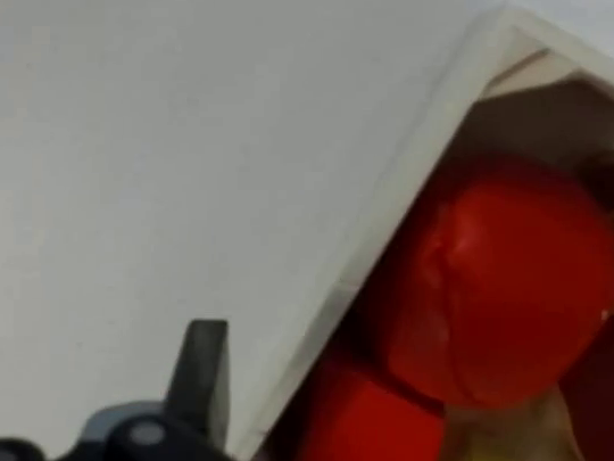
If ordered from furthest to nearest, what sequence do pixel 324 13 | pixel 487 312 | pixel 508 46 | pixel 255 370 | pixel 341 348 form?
pixel 255 370 > pixel 324 13 > pixel 341 348 > pixel 487 312 > pixel 508 46

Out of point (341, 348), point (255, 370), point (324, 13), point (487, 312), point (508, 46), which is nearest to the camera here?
point (508, 46)

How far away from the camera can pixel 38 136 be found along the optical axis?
0.771 ft

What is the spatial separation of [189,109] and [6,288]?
0.259 ft

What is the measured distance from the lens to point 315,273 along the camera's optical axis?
23.4 centimetres

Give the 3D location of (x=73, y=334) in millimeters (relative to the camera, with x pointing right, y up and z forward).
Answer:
(-70, -31, 248)

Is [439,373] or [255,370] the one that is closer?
[439,373]

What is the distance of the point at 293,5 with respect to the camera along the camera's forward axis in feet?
0.715

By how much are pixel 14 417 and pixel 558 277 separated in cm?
17.2

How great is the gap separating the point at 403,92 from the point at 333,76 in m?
0.019

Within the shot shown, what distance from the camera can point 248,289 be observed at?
0.780 ft

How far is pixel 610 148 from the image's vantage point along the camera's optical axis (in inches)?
8.17

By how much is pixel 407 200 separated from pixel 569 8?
0.079 meters

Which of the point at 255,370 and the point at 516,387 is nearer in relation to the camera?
the point at 516,387

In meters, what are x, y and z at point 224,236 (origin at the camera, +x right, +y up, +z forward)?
(-0.023, -0.002, 0.235)

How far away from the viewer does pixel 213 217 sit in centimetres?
23.4

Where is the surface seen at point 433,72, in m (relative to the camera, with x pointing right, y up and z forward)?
(0.033, 0.041, 0.217)

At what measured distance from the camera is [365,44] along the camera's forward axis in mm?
218

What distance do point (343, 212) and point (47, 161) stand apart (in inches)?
3.37

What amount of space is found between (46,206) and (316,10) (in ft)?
0.311

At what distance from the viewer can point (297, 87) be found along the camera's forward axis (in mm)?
223

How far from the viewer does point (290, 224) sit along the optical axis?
23.2 cm

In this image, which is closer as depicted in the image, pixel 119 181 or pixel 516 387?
pixel 516 387
